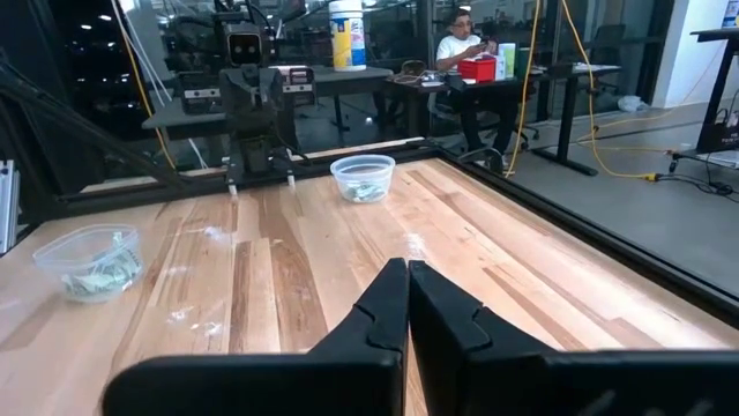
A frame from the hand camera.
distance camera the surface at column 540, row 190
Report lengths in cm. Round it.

Measured from the camera, the surface at column 540, row 190 is 278 cm away.

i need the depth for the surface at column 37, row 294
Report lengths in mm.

From where the picture was taken, the surface at column 37, row 294 is about 432 mm away.

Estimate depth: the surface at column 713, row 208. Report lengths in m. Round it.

From the viewpoint of this photo, the surface at column 713, row 208 is 2.31 m away.

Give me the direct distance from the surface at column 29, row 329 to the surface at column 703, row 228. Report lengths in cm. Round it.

The 3D distance between the surface at column 29, row 329 and the surface at column 703, row 228 comes to 282 cm.

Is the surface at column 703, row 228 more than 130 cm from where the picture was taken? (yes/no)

Yes.

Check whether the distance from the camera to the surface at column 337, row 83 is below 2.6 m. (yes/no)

Yes.

